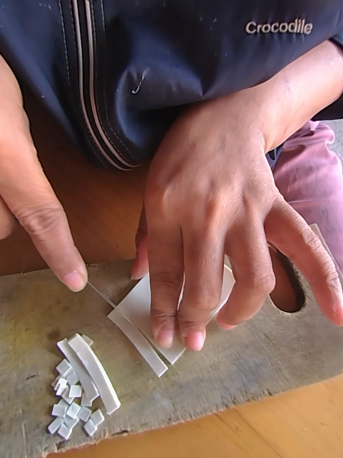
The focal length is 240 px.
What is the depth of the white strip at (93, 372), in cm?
14.3
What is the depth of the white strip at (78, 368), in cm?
14.4
